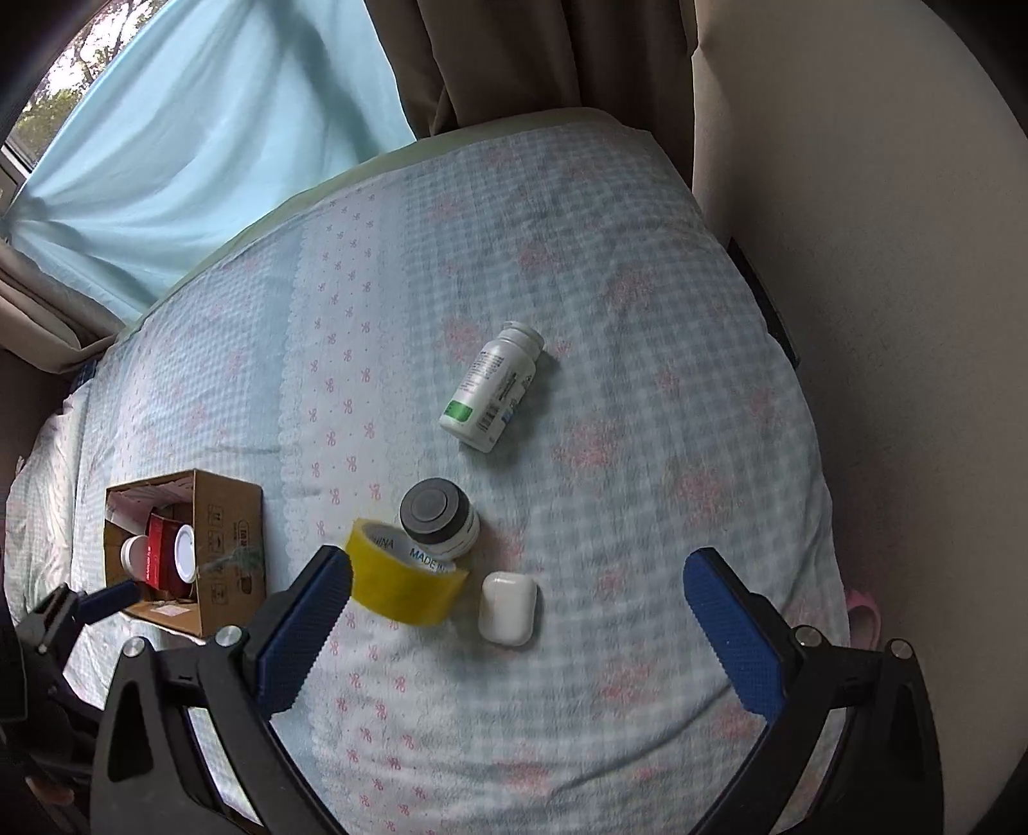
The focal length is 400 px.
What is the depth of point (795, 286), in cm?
41.5
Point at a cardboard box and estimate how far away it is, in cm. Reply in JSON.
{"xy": [225, 546], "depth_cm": 31.4}
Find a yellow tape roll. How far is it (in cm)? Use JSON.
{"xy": [405, 582], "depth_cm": 24.1}
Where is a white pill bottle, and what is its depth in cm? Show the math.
Position in the image: (492, 395)
Edge pixels: (461, 441), (529, 327)
Size in the image = √((529 - 461)² + (441 - 327)²) = 133 px
Real size ≈ 11.0 cm
Depth = focal length · real size / size in the image = 400 · 11.0 / 133 = 33.1 cm
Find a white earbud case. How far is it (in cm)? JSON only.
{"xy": [508, 607], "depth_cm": 28.3}
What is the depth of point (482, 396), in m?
0.30
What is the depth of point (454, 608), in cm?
31.0
